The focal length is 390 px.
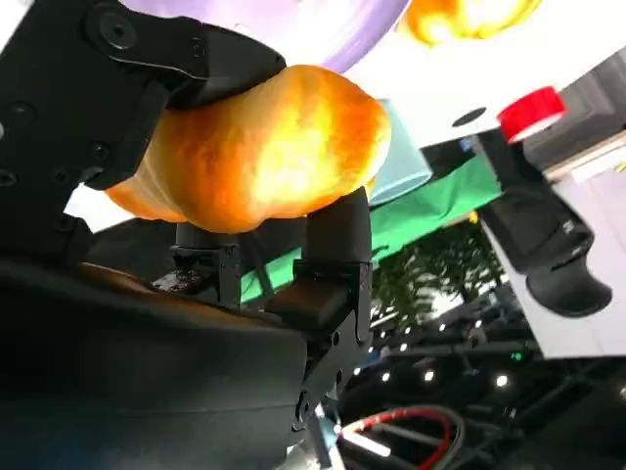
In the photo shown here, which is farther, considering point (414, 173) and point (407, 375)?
point (407, 375)

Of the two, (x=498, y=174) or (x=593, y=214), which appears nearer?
(x=498, y=174)

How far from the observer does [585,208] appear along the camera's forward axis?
172.7cm

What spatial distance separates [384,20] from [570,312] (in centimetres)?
130.0

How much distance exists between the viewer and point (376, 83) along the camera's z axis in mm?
382

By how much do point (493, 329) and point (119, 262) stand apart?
5.117 m

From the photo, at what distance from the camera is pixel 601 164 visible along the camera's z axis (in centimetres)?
154.2

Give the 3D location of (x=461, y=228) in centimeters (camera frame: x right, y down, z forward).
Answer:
(157.0, -10.4, 406.9)

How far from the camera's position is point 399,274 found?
441.5cm

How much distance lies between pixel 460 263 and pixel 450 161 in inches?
133.28

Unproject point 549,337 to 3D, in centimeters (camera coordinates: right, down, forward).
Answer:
(143.7, 60.4, 231.5)

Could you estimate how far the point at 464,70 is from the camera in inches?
16.80

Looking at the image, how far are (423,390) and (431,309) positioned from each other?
5.332 feet

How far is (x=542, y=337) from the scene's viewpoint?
2.357m

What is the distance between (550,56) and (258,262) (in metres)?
0.594

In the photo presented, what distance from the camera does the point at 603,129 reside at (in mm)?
1545

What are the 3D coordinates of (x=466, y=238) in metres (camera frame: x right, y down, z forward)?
(1.618, 0.001, 4.056)

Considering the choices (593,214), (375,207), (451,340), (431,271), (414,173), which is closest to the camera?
(414,173)

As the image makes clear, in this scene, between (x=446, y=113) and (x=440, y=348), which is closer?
(x=446, y=113)

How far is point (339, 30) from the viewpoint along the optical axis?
25.9cm

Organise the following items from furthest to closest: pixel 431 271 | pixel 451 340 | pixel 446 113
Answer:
pixel 451 340, pixel 431 271, pixel 446 113

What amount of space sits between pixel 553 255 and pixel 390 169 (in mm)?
1056

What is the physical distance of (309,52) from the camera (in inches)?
10.94
